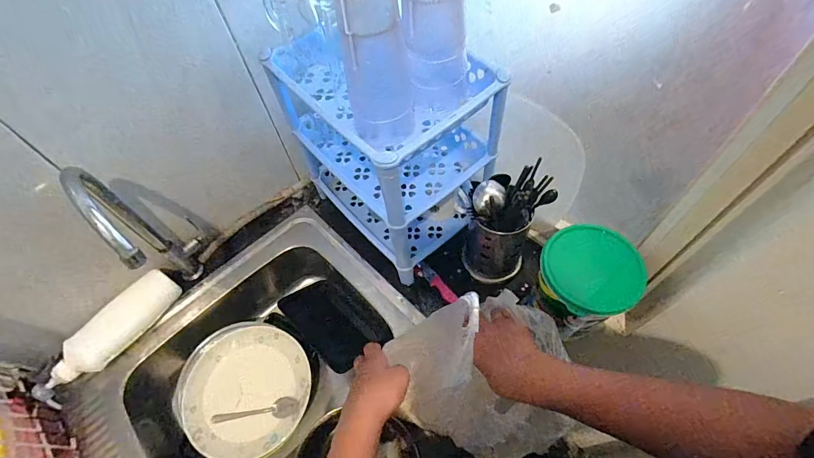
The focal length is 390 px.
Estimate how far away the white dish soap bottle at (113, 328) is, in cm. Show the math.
Edge pixels: (46, 387), (171, 279)
True span ≈ 28.5 cm
Span in the image = √((171 - 46)² + (387 - 279)²) = 165 px
Distance from the camera = focal length × true span / span in the image = 390 × 28.5 / 165 = 67.4 cm
